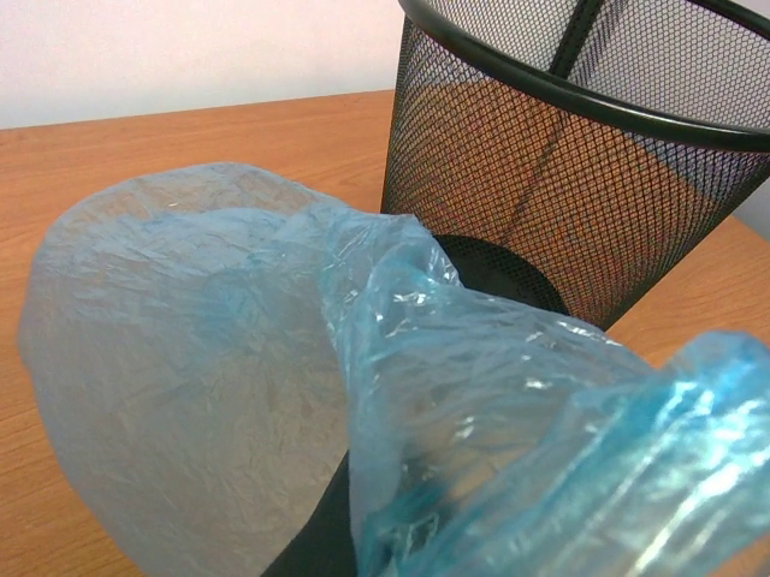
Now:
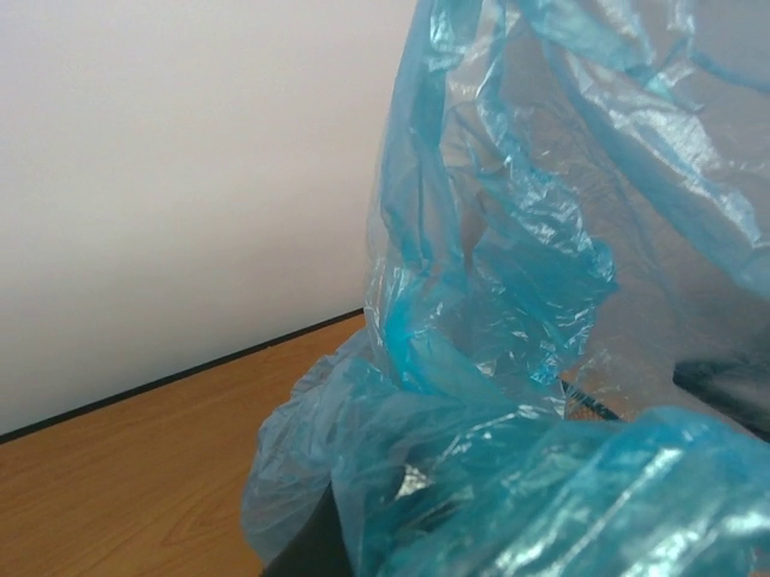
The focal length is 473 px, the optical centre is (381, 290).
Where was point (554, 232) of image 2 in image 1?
out of view
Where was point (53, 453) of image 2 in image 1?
[168, 129]
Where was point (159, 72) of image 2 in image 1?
out of view
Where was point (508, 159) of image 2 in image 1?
out of view
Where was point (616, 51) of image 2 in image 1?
out of view
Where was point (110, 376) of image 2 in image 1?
[214, 83]
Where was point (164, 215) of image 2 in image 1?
out of view
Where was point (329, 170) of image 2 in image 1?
out of view
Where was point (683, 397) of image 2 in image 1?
out of view
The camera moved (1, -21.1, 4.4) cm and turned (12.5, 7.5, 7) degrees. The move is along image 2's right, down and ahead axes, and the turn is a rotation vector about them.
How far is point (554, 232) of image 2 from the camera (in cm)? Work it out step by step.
In image 1: out of view, so can't triangulate
Depth ≈ 17.4 cm
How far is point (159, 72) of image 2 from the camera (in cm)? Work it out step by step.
In image 1: out of view, so can't triangulate
Depth ≈ 43.1 cm
